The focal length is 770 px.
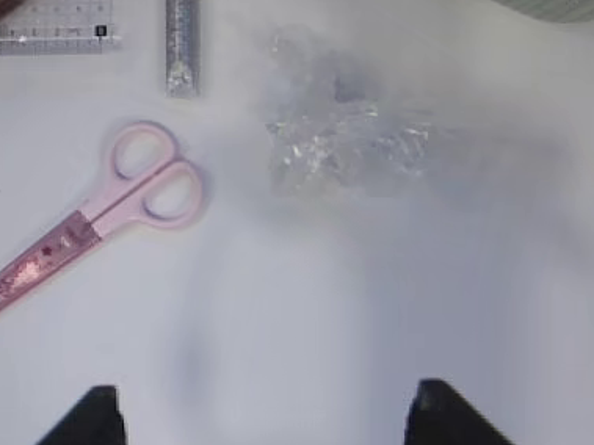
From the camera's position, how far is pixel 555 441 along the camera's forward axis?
353 millimetres

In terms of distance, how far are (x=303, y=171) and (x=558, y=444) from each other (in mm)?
170

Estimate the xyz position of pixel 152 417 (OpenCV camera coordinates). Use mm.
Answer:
(-66, 89, 347)

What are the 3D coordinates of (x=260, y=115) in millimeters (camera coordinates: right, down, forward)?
(-17, -50, 361)

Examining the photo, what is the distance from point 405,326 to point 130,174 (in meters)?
0.145

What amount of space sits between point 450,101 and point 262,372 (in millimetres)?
154

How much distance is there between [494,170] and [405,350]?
3.68 inches

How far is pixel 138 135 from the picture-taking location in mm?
359

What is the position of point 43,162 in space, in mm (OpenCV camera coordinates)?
(-118, -28, 356)

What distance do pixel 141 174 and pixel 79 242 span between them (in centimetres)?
4.2

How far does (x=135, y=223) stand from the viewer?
1.164 ft

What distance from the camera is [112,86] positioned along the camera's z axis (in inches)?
14.20

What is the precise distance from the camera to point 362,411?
35.1 centimetres

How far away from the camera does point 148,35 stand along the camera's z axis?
363 mm

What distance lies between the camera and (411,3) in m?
0.368

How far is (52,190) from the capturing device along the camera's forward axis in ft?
1.165

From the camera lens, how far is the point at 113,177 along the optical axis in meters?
0.353

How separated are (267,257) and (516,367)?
0.124 meters
